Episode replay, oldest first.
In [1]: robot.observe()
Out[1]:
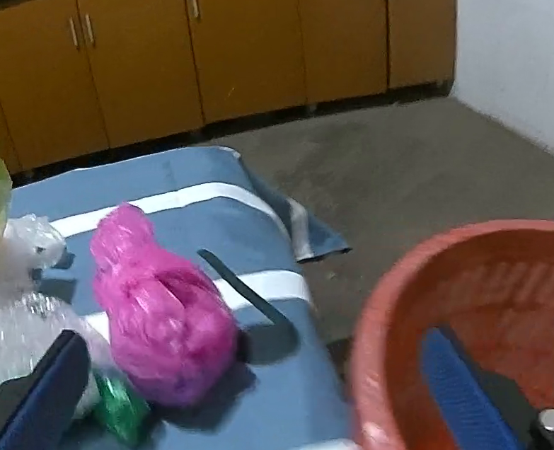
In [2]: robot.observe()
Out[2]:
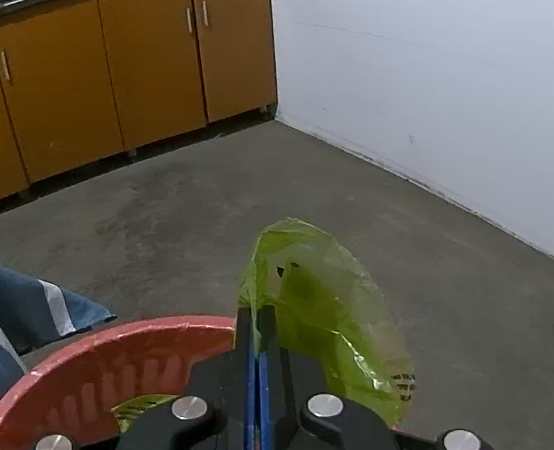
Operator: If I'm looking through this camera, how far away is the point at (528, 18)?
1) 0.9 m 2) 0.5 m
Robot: 1) 0.9 m
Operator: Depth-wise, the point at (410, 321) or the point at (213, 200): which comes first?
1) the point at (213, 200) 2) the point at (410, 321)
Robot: 2) the point at (410, 321)
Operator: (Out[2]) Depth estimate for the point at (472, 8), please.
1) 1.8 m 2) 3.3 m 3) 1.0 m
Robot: 3) 1.0 m
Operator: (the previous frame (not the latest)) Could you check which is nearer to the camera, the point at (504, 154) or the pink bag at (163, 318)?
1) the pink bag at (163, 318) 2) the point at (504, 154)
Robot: 1) the pink bag at (163, 318)
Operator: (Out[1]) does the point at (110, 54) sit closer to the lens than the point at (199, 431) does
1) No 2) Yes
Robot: 1) No
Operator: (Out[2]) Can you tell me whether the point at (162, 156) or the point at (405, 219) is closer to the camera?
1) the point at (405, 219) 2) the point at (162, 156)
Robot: 1) the point at (405, 219)
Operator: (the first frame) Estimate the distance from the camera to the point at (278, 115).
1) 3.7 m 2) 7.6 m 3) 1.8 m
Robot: 3) 1.8 m
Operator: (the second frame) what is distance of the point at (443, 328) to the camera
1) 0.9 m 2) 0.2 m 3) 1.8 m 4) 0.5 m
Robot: 1) 0.9 m
